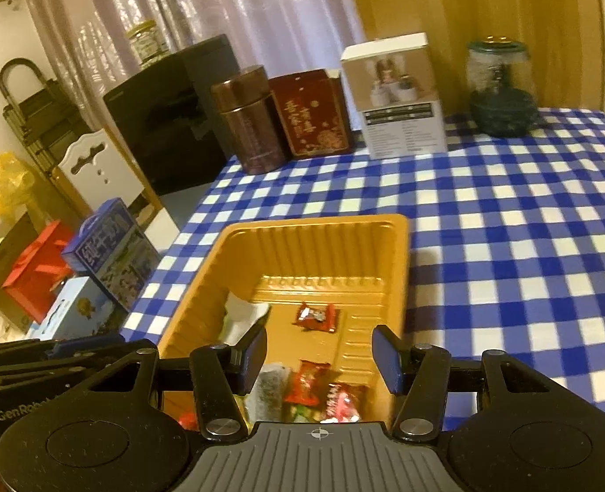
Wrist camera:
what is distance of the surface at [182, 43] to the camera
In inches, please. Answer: About 51.5 in.
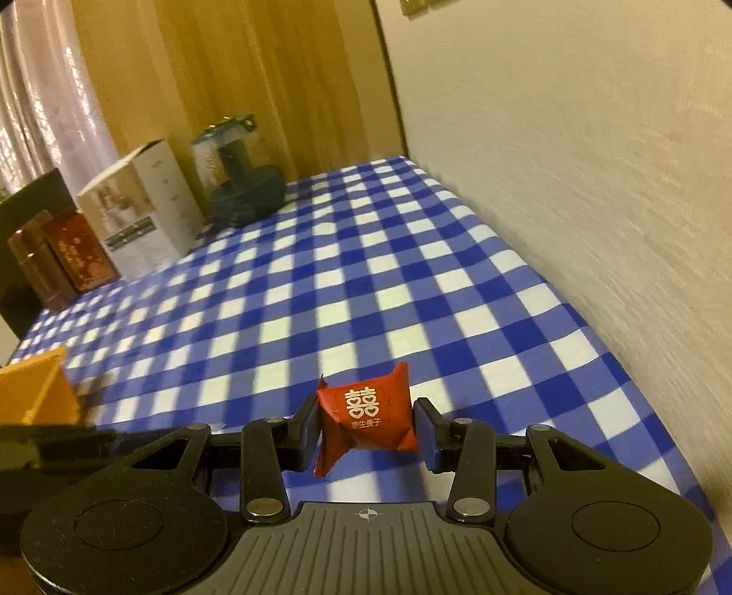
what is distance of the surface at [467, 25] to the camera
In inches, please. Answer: About 9.8 in.
